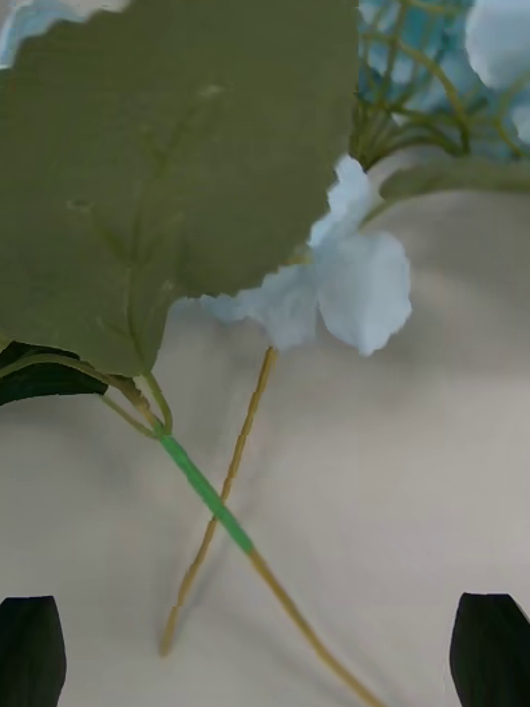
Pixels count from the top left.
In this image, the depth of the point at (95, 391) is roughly 19.9 cm.
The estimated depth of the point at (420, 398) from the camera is 19.1 cm.
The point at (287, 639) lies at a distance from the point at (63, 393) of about 12.7 cm.
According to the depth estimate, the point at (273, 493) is 19.7 cm from the camera.
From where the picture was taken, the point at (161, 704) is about 20.6 cm away.
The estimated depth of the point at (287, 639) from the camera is 20.0 cm.
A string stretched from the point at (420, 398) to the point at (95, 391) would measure 12.1 cm.
